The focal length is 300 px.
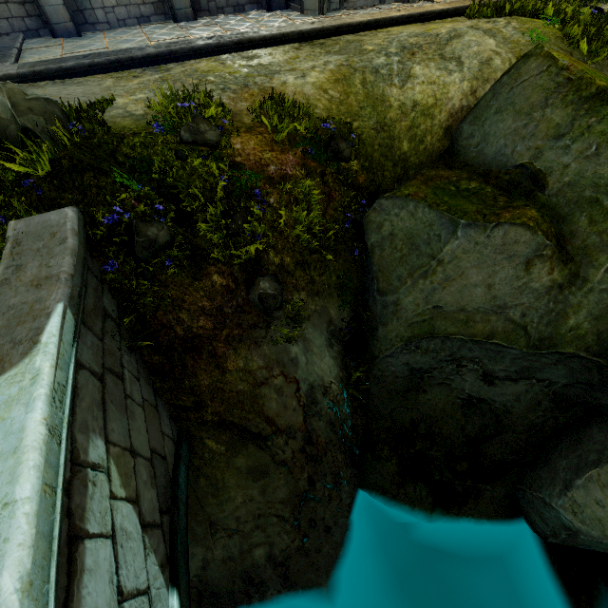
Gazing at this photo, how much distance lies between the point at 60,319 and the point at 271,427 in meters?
4.67

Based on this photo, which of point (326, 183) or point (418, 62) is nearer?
point (326, 183)

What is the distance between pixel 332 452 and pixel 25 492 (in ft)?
21.6

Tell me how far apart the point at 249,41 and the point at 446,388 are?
10.4 m

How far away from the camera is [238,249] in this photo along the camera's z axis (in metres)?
5.37

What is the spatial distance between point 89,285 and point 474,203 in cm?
628

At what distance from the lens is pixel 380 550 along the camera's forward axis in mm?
9039

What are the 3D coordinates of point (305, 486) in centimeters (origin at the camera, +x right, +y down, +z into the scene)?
(3, 419, 697)

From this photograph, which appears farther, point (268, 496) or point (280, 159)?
point (268, 496)

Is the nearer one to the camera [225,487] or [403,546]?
[225,487]

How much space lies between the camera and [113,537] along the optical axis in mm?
2275

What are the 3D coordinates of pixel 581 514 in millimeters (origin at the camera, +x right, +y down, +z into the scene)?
(5145, 3896, 5629)

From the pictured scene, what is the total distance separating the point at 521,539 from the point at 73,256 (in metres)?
12.1

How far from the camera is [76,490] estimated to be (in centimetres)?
206

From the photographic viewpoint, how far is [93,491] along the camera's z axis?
7.36 ft

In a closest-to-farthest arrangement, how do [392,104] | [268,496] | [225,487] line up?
[225,487]
[268,496]
[392,104]

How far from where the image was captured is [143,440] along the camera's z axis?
3.45m

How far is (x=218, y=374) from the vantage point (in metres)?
5.43

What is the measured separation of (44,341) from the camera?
2.22 metres

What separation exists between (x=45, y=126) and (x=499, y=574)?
47.3 feet

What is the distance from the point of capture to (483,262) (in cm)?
550

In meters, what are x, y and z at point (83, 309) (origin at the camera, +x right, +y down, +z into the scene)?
(-2.18, 0.05, 3.00)

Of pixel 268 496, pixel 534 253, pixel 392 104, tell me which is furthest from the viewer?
pixel 392 104
